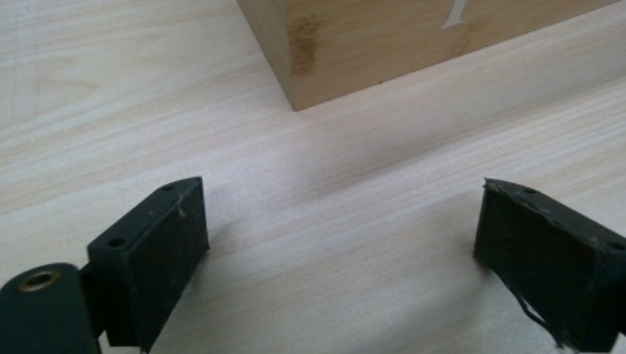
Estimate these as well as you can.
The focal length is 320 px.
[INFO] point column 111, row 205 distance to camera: 10.4 cm
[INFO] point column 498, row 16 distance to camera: 12.1 cm
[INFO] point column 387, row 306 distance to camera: 8.9 cm
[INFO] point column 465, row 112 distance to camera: 12.1 cm
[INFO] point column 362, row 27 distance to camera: 9.9 cm
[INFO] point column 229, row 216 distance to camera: 10.2 cm
